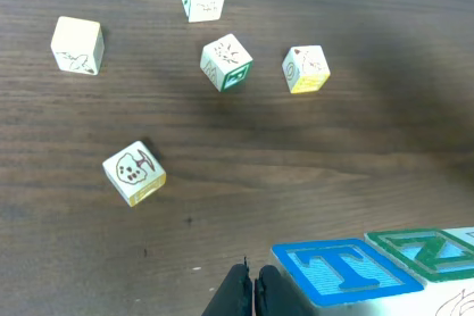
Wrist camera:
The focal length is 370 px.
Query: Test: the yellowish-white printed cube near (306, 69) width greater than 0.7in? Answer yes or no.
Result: yes
